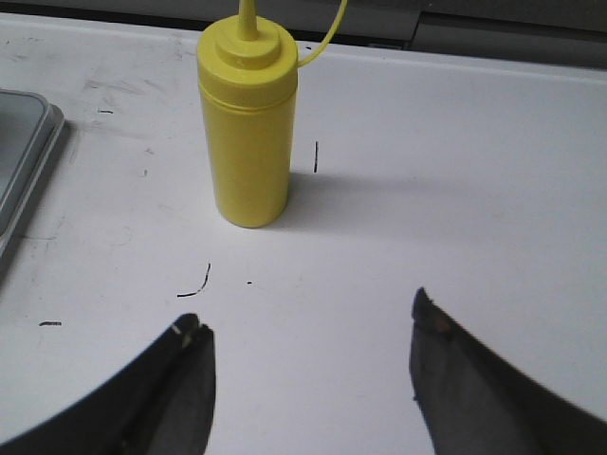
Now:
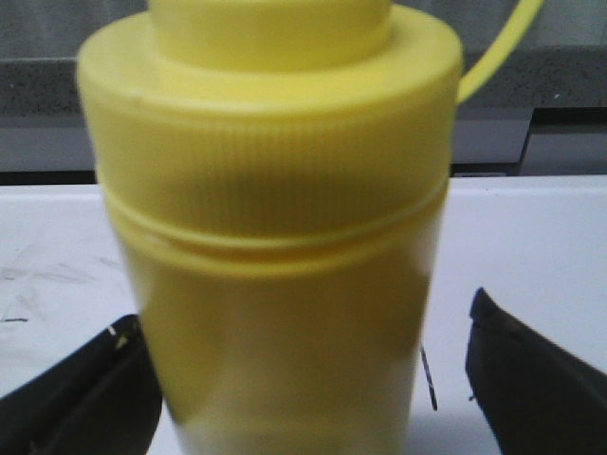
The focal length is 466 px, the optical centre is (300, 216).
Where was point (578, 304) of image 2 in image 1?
[401, 134]
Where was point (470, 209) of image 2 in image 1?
[369, 71]
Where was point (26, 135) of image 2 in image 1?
out of view
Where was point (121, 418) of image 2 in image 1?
on the gripper
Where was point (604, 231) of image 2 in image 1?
[438, 94]
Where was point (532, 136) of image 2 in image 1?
[420, 25]
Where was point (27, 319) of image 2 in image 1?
[112, 112]
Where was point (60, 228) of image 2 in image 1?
[115, 56]
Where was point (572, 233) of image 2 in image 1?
[420, 94]
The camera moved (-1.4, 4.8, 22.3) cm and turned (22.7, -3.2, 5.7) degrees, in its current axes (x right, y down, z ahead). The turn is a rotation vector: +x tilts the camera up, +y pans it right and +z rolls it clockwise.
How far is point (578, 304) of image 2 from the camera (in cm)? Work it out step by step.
In image 1: (401, 134)
Lens distortion: small
With the camera's turn undone = (401, 134) rotated by (-22.7, 3.2, -5.7) degrees = (430, 310)
Shift in x = 430 − 578 = -148 px
Pixels from centre = 430 − 300 = 130 px
Depth = (focal length × move right − pixels from centre × move ahead) ÷ shift = (466 × (-1.4) − 130 × 22.3) ÷ (-148) = (-652.4 − 2899) ÷ (-148) = -3551.4 ÷ (-148) = 24.0 cm
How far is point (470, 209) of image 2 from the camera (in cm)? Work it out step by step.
In image 1: (369, 71)
Lens distortion: small
With the camera's turn undone = (369, 71) rotated by (-22.7, 3.2, -5.7) degrees = (387, 252)
Shift in x = 387 − 470 = -83 px
Pixels from centre = 387 − 300 = 87 px
Depth = (focal length × move right − pixels from centre × move ahead) ÷ shift = (466 × (-1.4) − 87 × 22.3) ÷ (-83) = (-652.4 − 1940.1) ÷ (-83) = -2592.5 ÷ (-83) = 31.2 cm
